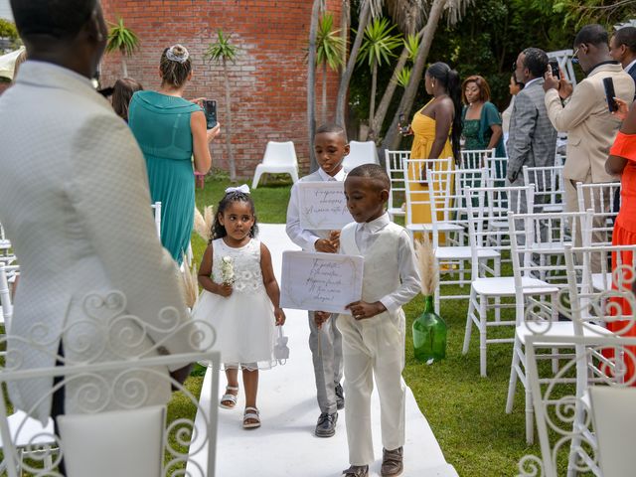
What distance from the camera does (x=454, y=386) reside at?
548 cm

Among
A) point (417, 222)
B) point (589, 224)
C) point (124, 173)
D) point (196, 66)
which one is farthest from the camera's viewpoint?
point (196, 66)

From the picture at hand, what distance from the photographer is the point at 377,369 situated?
12.6 ft

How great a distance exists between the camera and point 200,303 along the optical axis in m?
4.82

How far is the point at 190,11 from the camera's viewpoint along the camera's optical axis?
1664 centimetres

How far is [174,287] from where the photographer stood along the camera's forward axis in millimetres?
2199

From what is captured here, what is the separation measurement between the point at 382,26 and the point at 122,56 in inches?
198

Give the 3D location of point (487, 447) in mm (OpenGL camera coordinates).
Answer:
(890, -1099, -4488)

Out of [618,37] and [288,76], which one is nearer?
[618,37]

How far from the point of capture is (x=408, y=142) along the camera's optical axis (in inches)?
701

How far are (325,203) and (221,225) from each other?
2.65ft

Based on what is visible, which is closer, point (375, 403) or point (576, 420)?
point (576, 420)

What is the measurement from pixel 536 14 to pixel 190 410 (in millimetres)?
13051

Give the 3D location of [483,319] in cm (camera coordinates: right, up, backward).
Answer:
(106, -52, -549)

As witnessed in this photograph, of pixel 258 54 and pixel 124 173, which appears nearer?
pixel 124 173

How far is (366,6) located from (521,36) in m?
4.01

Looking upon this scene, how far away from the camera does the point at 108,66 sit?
56.0ft

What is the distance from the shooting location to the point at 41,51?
2.13m

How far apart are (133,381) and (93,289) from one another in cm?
29

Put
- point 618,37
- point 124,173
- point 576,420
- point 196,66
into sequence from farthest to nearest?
point 196,66
point 618,37
point 576,420
point 124,173

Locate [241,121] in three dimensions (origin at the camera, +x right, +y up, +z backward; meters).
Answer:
(-1.53, 2.35, -17.20)

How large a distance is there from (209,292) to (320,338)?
734mm

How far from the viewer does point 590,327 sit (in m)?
2.51
